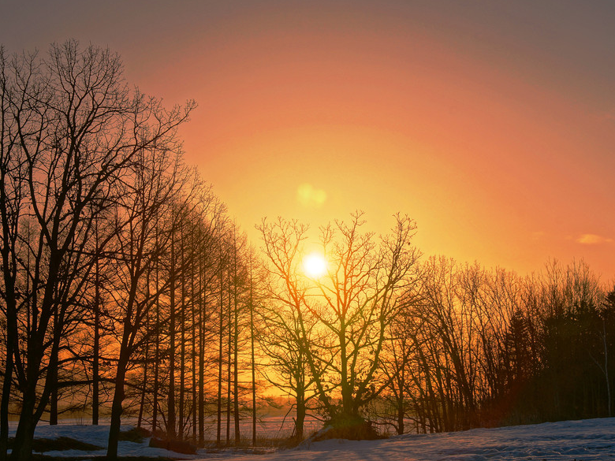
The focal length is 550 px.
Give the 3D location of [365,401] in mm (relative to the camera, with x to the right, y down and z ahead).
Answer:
(2633, 7737, 24920)

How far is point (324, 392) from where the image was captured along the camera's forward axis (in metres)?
25.3

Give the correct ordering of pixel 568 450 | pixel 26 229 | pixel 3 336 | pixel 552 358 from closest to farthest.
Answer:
pixel 568 450 < pixel 3 336 < pixel 26 229 < pixel 552 358

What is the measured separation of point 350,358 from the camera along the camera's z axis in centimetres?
2646

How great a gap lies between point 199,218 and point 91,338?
35.3 ft

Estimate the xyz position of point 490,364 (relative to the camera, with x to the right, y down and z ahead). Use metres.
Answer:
(17.18, 12.56, 51.11)

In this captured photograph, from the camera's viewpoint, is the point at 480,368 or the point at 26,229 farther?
the point at 480,368

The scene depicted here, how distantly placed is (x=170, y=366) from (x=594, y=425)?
655 inches

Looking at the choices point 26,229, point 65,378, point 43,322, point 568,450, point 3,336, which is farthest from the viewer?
point 26,229

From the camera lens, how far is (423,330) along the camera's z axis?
39076 millimetres

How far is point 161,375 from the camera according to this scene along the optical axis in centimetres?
2948

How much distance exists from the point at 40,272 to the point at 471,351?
3914 cm

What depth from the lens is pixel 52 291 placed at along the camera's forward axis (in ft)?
56.3

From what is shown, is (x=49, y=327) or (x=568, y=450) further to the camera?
(x=49, y=327)

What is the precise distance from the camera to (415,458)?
12.4m

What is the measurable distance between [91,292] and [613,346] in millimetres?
46846

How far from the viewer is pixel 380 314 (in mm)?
25874

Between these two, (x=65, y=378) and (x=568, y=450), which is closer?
(x=568, y=450)

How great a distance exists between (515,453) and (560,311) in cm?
4499

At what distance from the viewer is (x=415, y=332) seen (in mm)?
33716

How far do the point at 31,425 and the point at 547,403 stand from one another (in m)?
44.6

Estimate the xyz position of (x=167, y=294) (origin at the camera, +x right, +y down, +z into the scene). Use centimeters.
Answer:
(-644, 295, 2573)

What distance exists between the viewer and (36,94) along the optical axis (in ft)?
59.1
